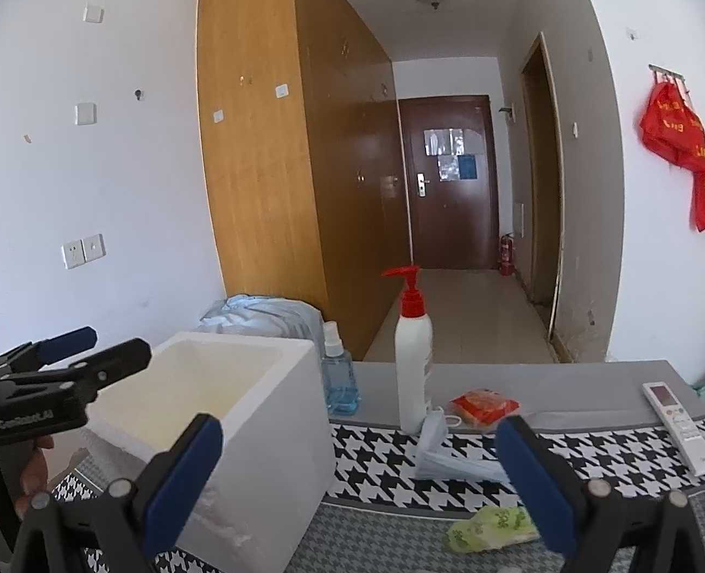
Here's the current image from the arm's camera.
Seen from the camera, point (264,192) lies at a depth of 145.0 centimeters.
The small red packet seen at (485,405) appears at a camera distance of 36.7 centimeters.
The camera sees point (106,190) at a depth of 97.4 centimeters.
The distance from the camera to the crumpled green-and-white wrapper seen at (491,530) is 19.0 centimeters.
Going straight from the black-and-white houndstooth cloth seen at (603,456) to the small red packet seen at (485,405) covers 16.9 centimeters.
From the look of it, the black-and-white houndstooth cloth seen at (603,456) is 26.1 centimeters from the camera.
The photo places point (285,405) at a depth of 23.3 centimeters.
